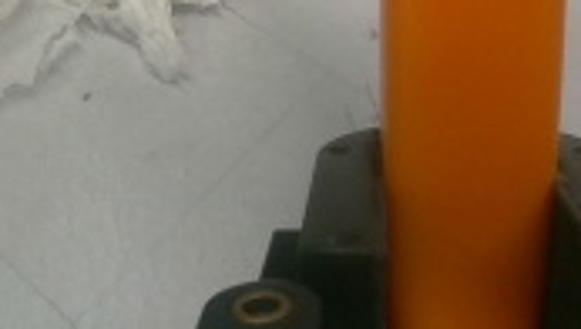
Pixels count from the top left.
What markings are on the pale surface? Thin, faint dark lines and a small dark speck
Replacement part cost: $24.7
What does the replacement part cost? $24.7
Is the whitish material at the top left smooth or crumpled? It is crumpled.
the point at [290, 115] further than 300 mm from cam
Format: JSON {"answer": false}
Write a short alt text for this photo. An orange bar and dark mechanical parts sit in front of a pale surface with crumpled whitish material at the top left.
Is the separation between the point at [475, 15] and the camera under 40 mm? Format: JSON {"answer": false}
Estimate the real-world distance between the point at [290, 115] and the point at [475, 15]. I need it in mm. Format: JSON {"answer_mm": 119}
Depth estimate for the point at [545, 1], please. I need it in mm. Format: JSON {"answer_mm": 81}
